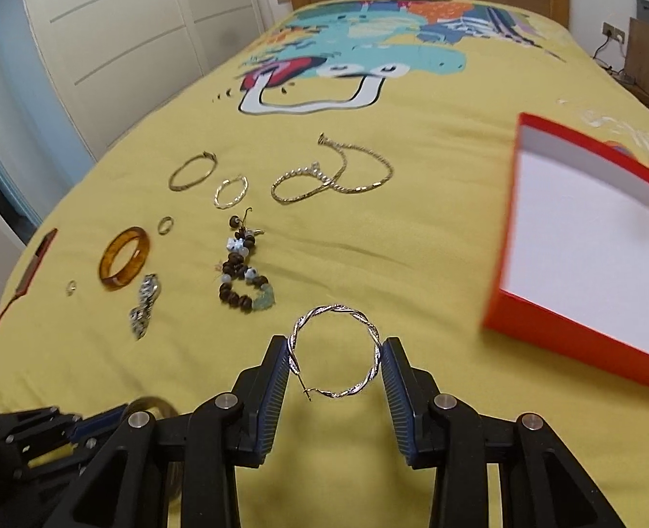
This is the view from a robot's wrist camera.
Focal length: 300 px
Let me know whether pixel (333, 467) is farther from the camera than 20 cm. Nope
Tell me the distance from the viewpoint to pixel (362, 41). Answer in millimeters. About 621 mm
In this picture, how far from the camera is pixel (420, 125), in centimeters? About 28.1 cm
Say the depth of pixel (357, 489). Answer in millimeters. About 117 mm
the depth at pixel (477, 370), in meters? About 0.139 m
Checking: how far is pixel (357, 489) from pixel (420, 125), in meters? About 0.319 m
